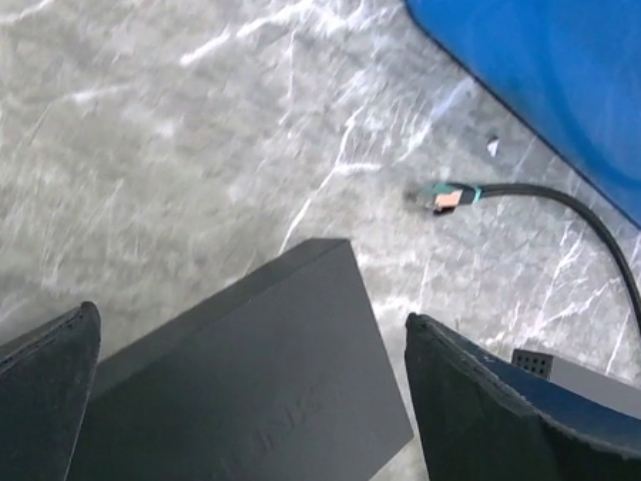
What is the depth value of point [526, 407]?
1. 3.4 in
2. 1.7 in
1
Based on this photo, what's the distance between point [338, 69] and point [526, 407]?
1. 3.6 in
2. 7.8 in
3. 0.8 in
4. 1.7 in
2
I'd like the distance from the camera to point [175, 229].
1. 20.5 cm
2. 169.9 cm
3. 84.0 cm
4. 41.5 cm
1
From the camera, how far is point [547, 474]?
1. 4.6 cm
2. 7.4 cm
2
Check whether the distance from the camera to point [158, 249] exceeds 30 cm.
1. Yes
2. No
2
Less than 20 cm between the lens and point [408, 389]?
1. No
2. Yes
1
